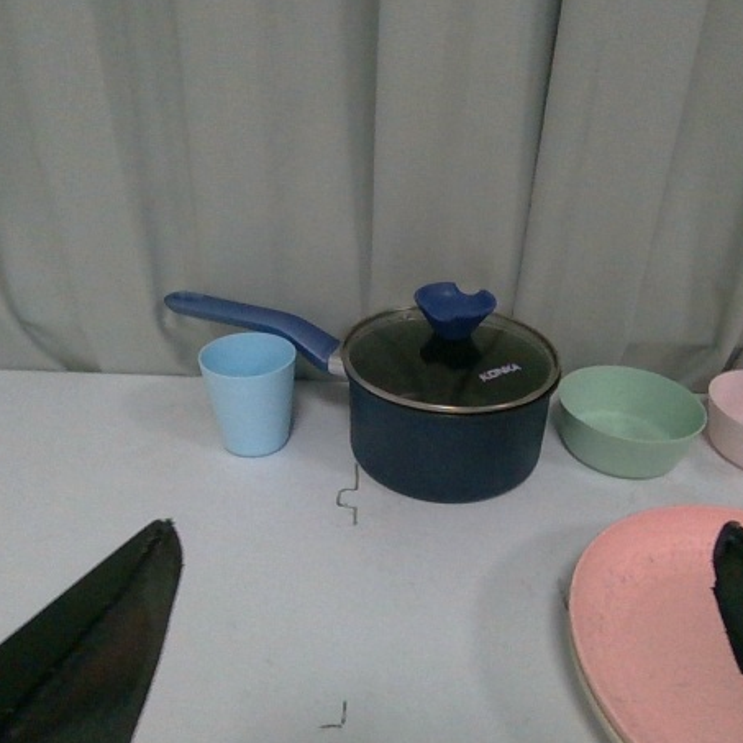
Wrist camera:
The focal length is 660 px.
Query: Ignoring the half of the frame that the light blue cup is in, which half remains to look at, left or right?
[A] right [B] left
Result: [A]
Query: In the picture, is moving to the light blue cup from the centre a move away from or towards the right edge?
[A] away from [B] towards
Result: [A]
Query: Suppose another picture is butted against this photo's right edge. Is the pink plate located at (674, 699) nearer that shared border than the opposite edge?
[A] no [B] yes
Result: [B]
